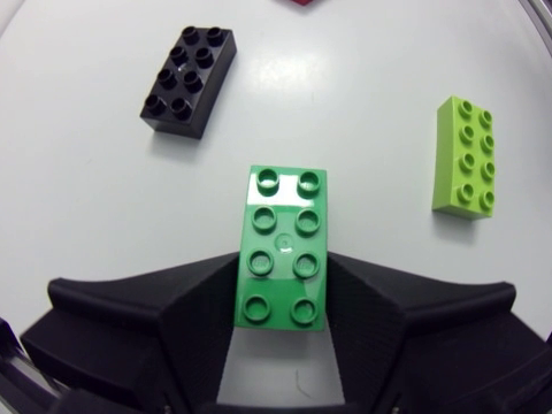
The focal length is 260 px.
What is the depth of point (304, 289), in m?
0.09
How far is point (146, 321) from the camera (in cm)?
3.3
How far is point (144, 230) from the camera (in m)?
0.12
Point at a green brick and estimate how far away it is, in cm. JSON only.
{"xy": [281, 288], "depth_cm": 8.5}
